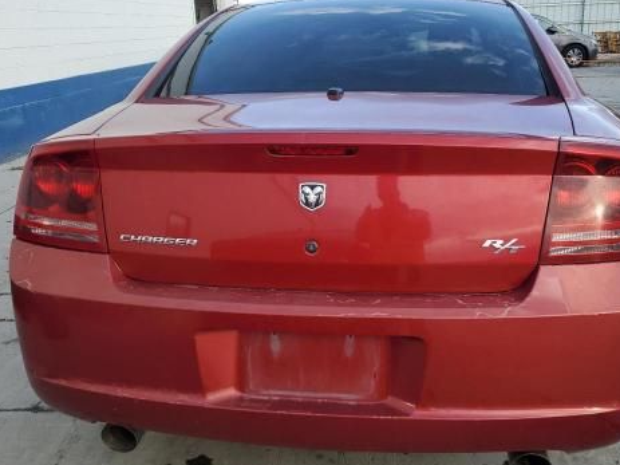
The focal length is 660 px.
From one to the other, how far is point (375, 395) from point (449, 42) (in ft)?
4.85

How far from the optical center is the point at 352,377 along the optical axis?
1.73 metres

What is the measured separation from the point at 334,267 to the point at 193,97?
977 mm

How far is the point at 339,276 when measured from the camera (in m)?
1.69

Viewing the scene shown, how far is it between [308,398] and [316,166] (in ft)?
2.01

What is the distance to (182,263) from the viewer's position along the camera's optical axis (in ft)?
5.80

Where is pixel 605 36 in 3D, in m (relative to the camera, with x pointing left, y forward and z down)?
(-10.71, 23.48, -7.08)

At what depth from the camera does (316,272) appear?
1.70m

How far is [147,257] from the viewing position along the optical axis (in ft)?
5.87

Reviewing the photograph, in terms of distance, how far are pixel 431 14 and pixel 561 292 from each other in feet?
5.17

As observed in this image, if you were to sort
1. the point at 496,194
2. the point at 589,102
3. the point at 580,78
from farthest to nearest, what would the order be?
the point at 580,78 > the point at 589,102 > the point at 496,194

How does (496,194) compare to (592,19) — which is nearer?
(496,194)

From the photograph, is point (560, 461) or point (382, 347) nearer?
point (382, 347)

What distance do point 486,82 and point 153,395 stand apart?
150 cm

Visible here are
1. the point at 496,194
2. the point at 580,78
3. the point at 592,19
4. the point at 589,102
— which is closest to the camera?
the point at 496,194

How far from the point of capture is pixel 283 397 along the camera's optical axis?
5.80ft

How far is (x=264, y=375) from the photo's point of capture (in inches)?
69.6

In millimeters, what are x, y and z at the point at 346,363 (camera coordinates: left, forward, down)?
(-95, 1722, 342)

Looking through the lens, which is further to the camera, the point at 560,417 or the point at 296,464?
the point at 296,464

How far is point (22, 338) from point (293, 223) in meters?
0.93

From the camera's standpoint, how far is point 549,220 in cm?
165

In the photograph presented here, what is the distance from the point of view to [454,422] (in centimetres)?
171

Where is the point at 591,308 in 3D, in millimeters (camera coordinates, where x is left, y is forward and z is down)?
(-704, 1631, 191)
